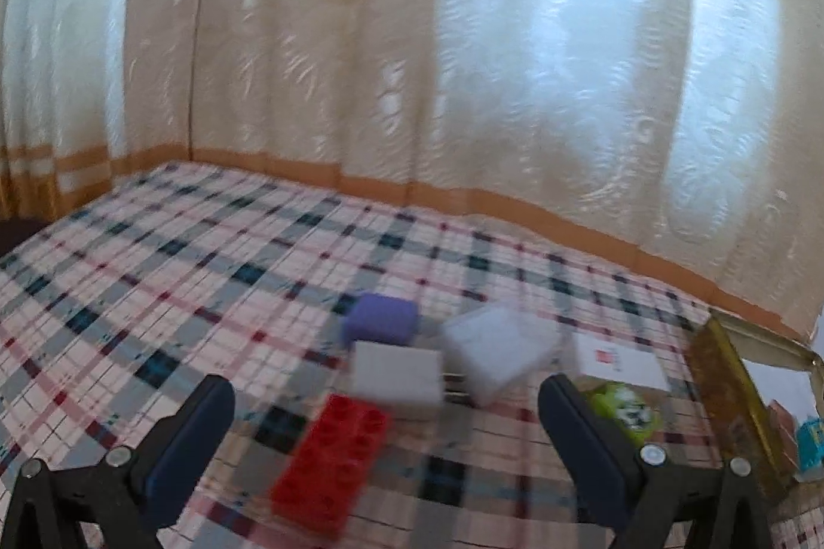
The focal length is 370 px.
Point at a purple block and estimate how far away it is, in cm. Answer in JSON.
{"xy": [380, 318], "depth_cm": 21.6}
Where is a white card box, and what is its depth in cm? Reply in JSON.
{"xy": [617, 363], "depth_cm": 20.1}
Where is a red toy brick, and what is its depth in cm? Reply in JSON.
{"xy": [333, 466], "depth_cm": 13.4}
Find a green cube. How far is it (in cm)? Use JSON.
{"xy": [626, 405], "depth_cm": 16.4}
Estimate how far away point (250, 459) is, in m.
0.147
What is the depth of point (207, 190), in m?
0.386
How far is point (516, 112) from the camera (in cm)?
34.5
